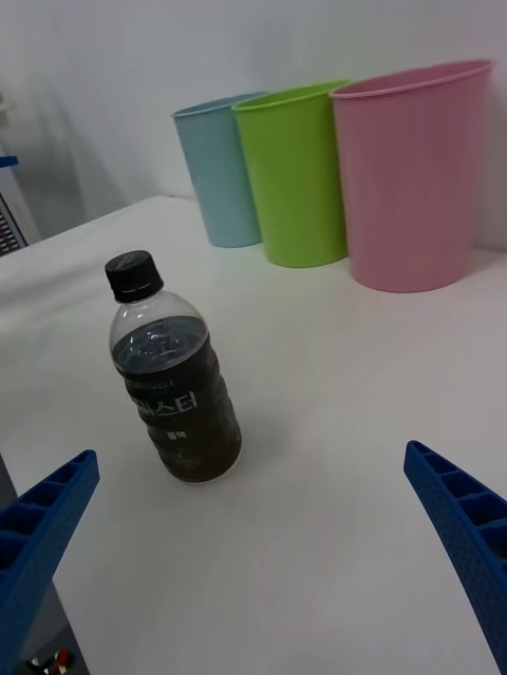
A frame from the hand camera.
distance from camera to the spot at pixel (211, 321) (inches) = 21.2
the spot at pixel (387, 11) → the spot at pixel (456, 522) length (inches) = 24.1
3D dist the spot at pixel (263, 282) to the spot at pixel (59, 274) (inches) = 17.3
